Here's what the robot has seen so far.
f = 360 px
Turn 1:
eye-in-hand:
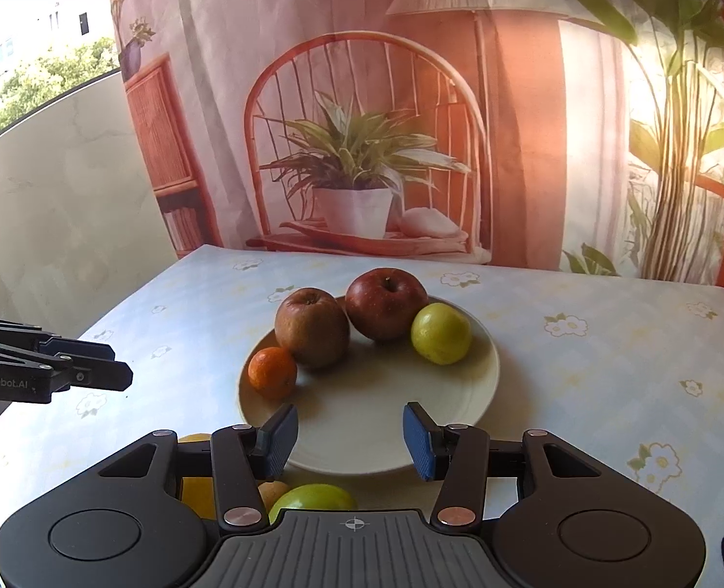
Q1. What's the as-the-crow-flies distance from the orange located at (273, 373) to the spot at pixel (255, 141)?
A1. 18.7 inches

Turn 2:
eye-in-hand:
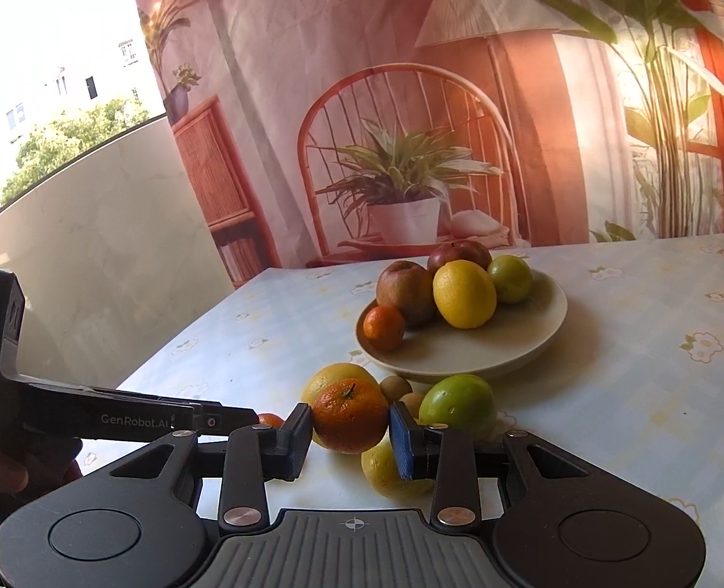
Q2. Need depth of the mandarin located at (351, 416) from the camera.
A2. 5.1 inches

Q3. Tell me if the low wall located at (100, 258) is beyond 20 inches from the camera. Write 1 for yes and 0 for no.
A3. 1

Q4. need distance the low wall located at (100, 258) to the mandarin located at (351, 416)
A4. 42.8 inches

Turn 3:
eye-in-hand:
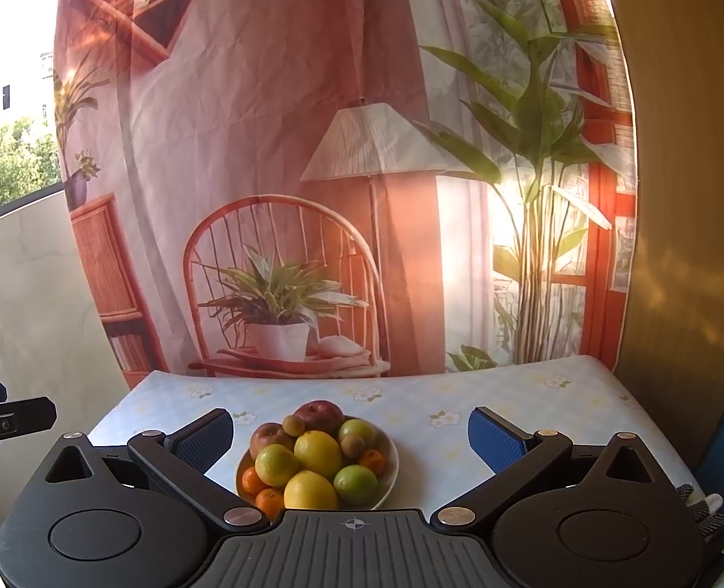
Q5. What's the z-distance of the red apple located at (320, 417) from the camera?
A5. 16.7 inches

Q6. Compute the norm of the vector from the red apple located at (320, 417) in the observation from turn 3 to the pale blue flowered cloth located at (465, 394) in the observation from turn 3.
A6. 9.1 inches

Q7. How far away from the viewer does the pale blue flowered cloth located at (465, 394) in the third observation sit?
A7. 20.5 inches

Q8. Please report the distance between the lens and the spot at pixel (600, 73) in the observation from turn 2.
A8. 15.3 inches

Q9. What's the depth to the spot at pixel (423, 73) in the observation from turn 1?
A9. 16.4 inches

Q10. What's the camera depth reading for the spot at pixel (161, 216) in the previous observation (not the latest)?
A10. 37.8 inches

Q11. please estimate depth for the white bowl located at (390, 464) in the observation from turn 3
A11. 15.2 inches

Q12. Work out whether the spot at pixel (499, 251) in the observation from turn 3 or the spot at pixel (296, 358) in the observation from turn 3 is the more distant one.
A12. the spot at pixel (296, 358) in the observation from turn 3

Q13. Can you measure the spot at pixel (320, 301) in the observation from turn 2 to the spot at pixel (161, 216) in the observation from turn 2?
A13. 29.9 inches

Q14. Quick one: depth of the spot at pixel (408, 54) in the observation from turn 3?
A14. 19.2 inches

